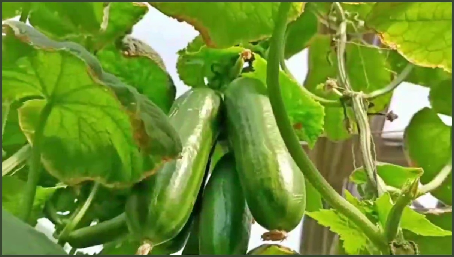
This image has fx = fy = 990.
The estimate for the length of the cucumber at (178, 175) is 15 cm.
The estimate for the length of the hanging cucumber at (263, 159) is 15 cm.
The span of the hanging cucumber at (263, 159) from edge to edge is 5 cm.
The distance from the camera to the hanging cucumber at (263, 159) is 92 cm.
